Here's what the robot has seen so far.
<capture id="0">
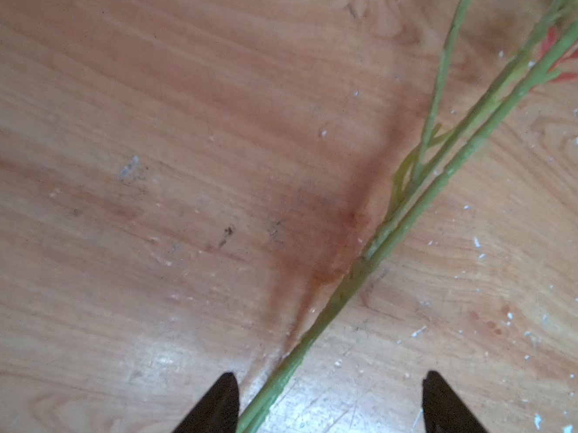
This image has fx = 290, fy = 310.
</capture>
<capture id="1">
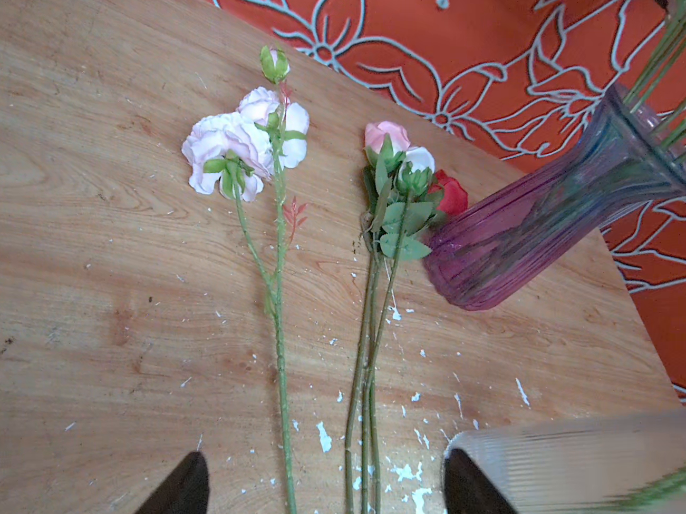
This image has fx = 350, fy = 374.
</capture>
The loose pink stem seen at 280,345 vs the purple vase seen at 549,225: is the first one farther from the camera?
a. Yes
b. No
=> b
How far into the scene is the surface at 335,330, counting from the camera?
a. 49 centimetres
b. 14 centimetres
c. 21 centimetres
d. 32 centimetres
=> d
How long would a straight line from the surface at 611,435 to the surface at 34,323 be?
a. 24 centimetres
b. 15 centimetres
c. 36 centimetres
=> c
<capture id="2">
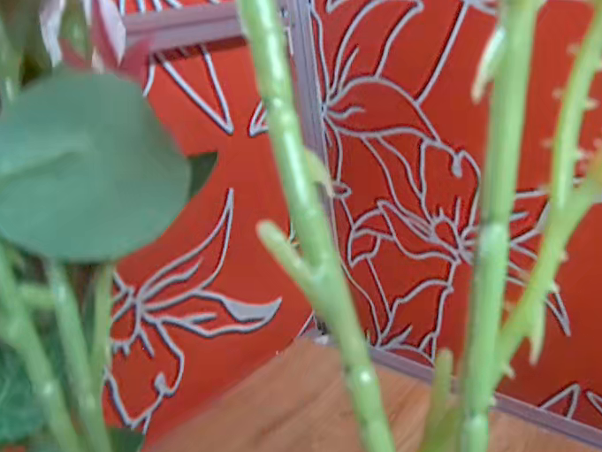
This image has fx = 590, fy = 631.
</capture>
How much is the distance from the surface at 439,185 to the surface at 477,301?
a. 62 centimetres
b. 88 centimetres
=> a
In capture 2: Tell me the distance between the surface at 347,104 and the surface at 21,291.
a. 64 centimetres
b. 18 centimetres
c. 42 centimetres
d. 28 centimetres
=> a
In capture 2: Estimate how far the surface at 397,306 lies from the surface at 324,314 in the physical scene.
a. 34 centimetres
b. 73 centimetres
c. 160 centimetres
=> b
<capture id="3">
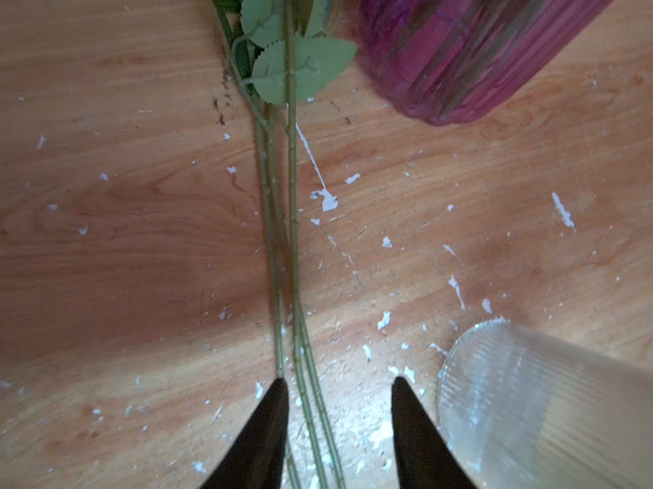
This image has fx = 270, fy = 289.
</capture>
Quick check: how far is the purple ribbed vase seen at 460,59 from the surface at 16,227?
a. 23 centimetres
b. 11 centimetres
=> a
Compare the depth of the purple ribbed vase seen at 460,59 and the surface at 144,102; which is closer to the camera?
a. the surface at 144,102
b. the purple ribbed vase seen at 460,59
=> b
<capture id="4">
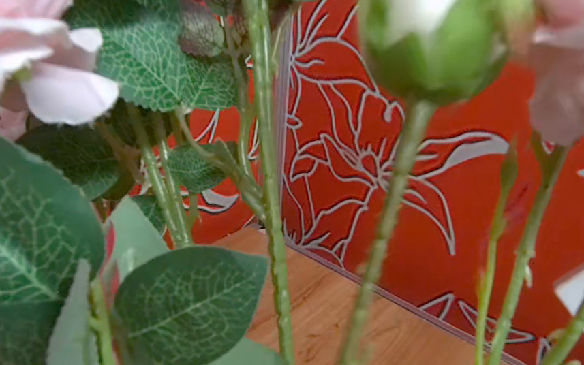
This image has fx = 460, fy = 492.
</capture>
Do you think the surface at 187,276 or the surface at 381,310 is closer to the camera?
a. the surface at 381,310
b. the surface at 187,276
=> b
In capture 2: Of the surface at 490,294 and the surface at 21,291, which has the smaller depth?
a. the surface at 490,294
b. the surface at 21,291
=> a
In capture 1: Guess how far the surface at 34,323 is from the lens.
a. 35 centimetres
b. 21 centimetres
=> b
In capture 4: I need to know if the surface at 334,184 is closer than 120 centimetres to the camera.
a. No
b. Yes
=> b
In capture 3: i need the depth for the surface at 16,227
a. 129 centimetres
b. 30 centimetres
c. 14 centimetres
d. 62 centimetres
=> c
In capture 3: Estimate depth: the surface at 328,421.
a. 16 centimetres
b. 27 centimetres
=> a
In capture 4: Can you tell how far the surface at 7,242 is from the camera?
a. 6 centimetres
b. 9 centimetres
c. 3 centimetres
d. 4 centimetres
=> b
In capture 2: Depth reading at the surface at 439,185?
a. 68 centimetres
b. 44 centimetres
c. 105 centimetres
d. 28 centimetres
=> a
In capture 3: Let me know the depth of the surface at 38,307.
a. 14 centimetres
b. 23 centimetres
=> a
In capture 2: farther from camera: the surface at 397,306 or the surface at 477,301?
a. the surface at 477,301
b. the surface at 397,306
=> b
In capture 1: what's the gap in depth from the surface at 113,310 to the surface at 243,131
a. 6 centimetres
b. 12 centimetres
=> a
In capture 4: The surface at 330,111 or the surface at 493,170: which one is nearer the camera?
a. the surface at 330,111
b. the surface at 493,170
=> b
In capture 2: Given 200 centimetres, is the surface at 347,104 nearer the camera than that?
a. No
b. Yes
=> b
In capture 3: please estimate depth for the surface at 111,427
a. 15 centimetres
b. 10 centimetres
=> a
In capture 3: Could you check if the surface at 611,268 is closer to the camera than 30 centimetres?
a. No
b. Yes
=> b
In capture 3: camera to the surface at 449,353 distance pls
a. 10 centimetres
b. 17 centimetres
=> b
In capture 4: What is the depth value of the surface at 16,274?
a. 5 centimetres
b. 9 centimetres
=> b
